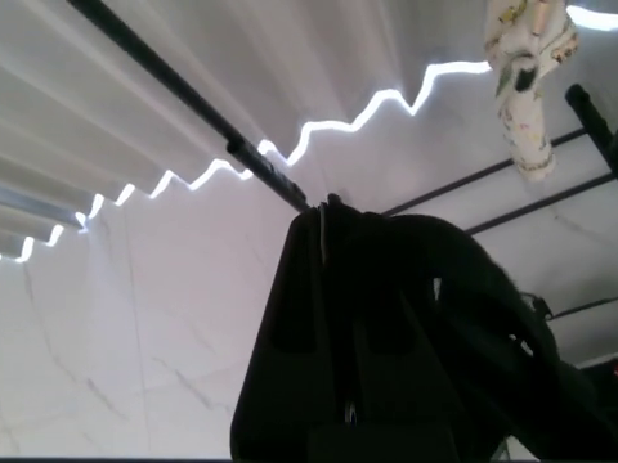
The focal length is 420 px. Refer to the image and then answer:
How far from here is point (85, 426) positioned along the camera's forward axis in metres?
1.497

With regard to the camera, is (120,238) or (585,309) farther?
(120,238)

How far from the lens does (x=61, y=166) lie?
4.773ft

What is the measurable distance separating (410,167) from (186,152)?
32.46 inches

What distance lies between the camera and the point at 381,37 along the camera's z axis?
4.142 ft

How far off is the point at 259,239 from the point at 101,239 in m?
0.709

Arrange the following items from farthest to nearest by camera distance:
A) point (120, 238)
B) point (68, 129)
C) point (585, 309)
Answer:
point (120, 238) → point (68, 129) → point (585, 309)

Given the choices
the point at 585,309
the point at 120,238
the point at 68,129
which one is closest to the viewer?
the point at 585,309

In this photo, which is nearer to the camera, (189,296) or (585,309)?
(585,309)

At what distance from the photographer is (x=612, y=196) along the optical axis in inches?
44.07

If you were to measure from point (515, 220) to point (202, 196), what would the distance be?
102.6cm

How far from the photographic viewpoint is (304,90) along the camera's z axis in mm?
1441

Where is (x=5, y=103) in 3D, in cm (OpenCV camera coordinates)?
(-86.7, -36.7, 115.6)

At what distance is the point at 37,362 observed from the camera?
1.633 metres

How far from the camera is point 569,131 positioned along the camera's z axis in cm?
119.3

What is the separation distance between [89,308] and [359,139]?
1206 millimetres

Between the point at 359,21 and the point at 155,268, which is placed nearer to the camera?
the point at 359,21

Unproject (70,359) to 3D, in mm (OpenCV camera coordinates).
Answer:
(-931, 500, 1586)

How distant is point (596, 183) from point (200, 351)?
4.180 feet

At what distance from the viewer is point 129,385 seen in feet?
4.829

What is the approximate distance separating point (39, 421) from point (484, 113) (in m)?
1.938

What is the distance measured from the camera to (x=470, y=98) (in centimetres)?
130.7

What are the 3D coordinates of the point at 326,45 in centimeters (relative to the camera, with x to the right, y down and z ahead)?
(4.9, -54.0, 122.6)
